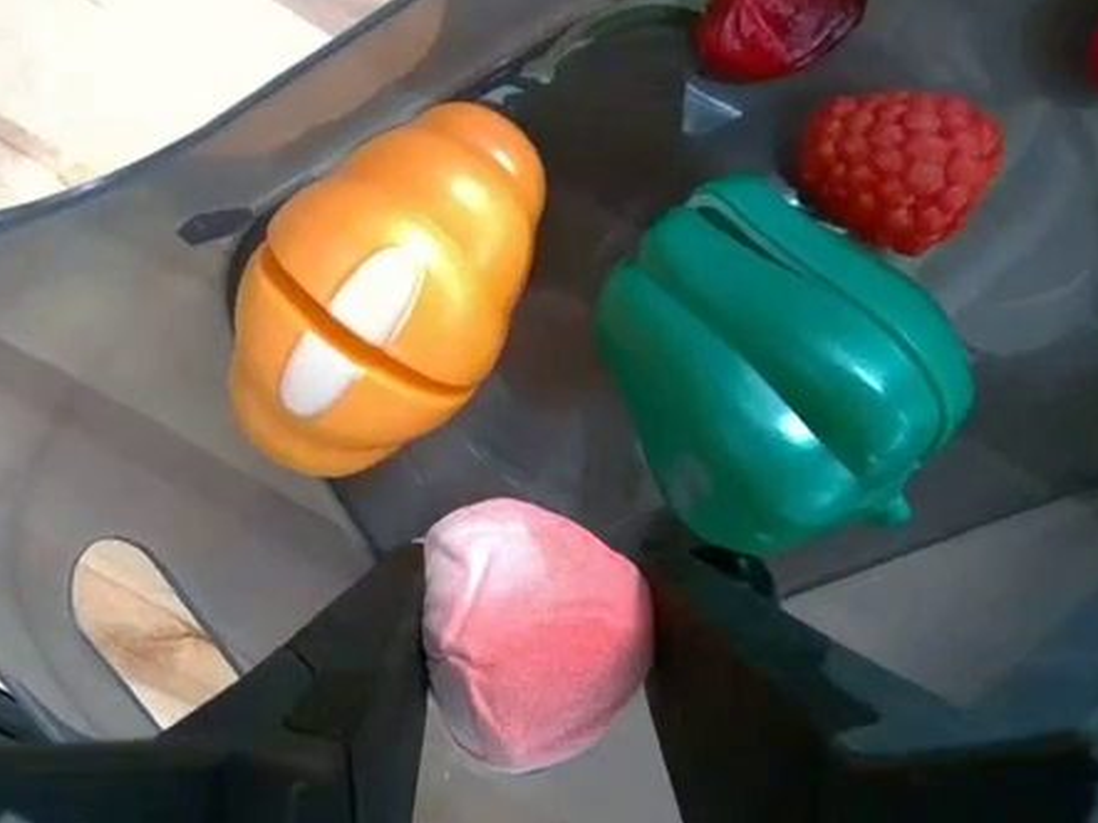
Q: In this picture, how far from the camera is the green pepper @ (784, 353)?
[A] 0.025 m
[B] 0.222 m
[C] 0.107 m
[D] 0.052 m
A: C
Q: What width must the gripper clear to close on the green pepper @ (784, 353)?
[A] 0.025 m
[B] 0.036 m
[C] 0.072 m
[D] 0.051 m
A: D
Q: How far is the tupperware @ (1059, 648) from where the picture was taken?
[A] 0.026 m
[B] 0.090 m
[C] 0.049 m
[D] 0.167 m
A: D
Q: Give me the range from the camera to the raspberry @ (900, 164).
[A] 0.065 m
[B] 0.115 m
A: B
